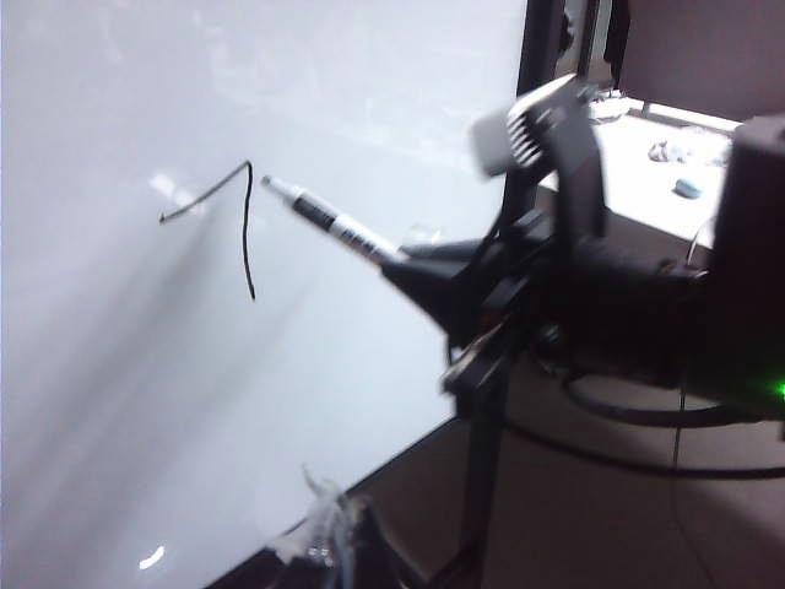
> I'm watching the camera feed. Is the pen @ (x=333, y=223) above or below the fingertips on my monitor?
Above
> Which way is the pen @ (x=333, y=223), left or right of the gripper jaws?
Left
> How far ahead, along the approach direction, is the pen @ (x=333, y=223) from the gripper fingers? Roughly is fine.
~24 cm
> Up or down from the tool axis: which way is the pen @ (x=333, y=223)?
Down
